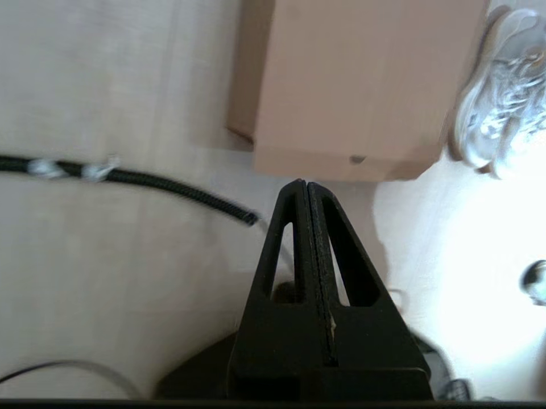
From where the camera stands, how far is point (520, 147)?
0.771m

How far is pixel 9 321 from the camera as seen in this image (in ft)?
1.746

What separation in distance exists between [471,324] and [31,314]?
3.420 feet

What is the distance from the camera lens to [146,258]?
0.585 metres

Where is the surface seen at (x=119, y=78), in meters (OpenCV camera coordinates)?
(-0.205, -0.169, 0.493)

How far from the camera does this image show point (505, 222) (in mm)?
929

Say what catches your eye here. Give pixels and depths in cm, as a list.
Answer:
- box [359,86]: 49.2 cm

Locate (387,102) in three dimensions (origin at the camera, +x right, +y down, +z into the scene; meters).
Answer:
(0.160, -0.143, 0.517)

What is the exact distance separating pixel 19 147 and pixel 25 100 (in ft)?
0.200

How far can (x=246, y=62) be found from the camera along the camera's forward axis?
50.5cm

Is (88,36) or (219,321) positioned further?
(219,321)

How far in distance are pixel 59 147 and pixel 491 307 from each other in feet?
3.660

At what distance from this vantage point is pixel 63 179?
0.503m

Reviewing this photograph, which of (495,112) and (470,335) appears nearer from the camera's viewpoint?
(495,112)

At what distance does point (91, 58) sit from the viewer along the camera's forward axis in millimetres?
472

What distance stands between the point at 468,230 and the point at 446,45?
506 millimetres

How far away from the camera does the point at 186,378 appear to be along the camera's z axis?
26.15 inches
